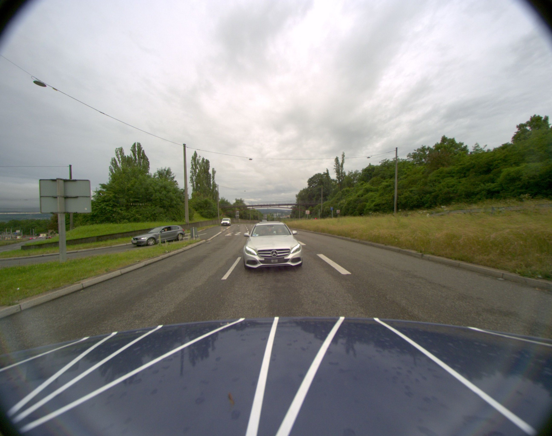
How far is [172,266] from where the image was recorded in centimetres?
755

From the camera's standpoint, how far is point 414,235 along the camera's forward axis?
28.3ft

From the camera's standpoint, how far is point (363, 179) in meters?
69.0

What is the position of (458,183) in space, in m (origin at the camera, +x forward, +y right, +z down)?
(24.37, 22.84, -4.64)

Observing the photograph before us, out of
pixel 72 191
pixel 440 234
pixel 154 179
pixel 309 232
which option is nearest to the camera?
pixel 440 234

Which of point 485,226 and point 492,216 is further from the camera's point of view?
point 492,216

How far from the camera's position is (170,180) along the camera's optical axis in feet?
113

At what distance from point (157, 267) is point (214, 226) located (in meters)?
34.1

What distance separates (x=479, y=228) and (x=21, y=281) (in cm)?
1442

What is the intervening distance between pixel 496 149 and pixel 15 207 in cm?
10039

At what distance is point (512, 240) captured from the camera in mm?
5167

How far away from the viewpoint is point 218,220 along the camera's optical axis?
178 ft

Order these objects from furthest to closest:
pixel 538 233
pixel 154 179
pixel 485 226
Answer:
pixel 154 179 → pixel 485 226 → pixel 538 233

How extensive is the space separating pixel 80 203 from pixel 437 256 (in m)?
14.6

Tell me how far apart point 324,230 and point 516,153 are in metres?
22.5

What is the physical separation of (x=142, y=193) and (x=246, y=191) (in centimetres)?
3387

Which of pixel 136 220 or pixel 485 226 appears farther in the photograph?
pixel 136 220

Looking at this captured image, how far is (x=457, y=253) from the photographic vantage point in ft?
20.1

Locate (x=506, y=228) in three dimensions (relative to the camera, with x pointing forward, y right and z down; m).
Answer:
(5.93, 7.03, 0.26)

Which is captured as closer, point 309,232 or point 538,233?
point 538,233

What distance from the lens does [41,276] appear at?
234 inches

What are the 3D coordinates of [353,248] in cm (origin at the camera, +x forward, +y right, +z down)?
(1025, 404, 148)

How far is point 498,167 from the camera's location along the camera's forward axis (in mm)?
21537
